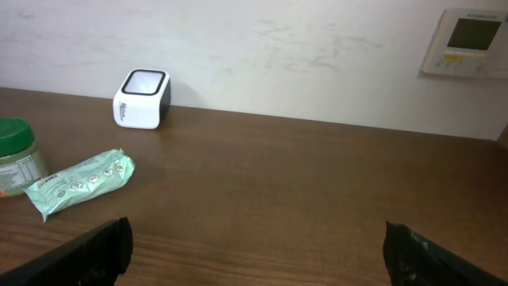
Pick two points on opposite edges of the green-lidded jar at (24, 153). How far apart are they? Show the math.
True size ≈ 8.6 cm
Endpoints: (24, 120), (24, 187)
Apparent size = 187 − 120 = 67 px
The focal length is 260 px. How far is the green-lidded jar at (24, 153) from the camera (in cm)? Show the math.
Distance = focal length × true size / apparent size = 260 × 8.6 / 67 = 33.4 cm
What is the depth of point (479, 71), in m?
0.55
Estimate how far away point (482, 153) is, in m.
0.57
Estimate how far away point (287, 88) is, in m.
0.60
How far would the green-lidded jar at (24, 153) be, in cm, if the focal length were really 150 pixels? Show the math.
Distance = focal length × true size / apparent size = 150 × 8.6 / 67 = 19.3 cm
